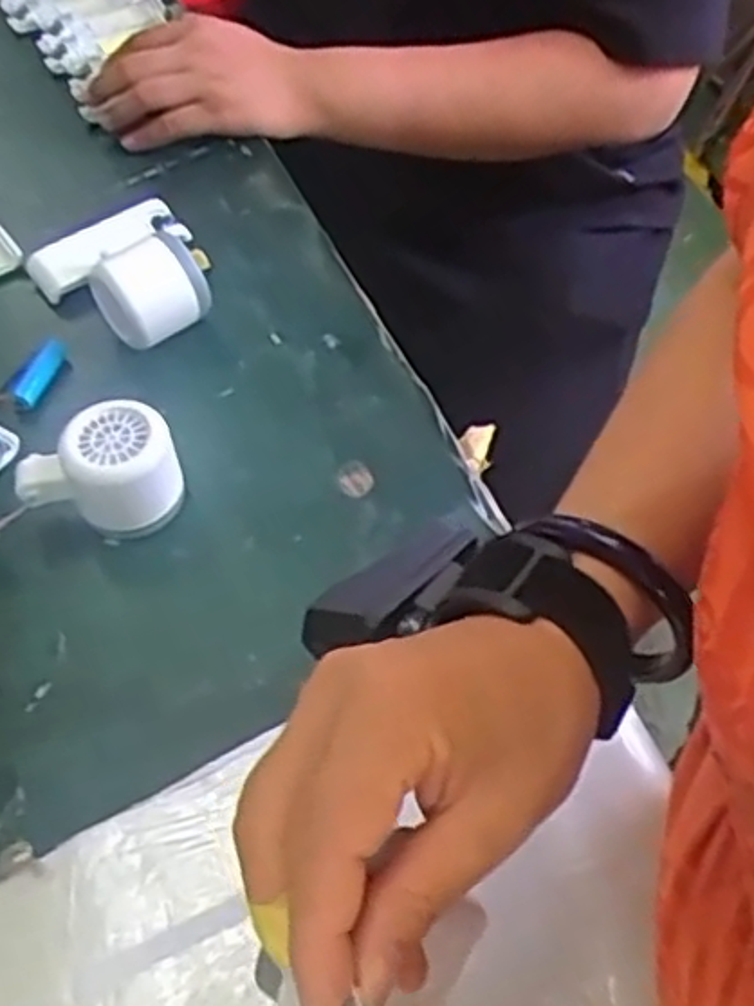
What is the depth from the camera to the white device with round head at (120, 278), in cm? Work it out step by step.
Opposite edges: (48, 302), (190, 231)
Actual span parallel to the image plane ≈ 10.2 cm
Apparent span = √((190 − 48)² + (302 − 231)²) = 159 px
Focal length ≈ 1060 px
Distance = focal length × actual span ÷ apparent span = 1060 × 10.2 ÷ 159 = 68.0 cm
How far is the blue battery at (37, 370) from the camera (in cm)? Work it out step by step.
Opposite edges: (62, 343), (16, 405)
Actual span parallel to the image plane ≈ 4.7 cm
Apparent span = √((62 − 16)² + (405 − 343)²) = 77 px
Distance = focal length × actual span ÷ apparent span = 1060 × 4.7 ÷ 77 = 64.7 cm
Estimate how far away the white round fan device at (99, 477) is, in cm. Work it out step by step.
Opposite edges: (14, 480), (185, 480)
Actual span parallel to the image plane ≈ 9.2 cm
Apparent span = 185 − 14 = 171 px
Distance = focal length × actual span ÷ apparent span = 1060 × 9.2 ÷ 171 = 57.0 cm
